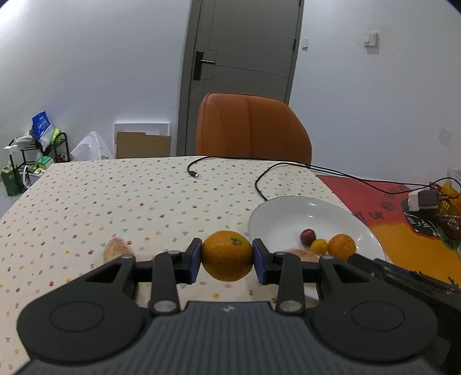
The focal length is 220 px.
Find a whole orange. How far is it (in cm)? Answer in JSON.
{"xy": [226, 251], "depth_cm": 12.6}
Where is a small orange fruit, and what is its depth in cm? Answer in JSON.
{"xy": [341, 246], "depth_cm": 25.1}
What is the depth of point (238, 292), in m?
0.218
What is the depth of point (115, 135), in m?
1.453
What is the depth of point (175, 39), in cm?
122.3
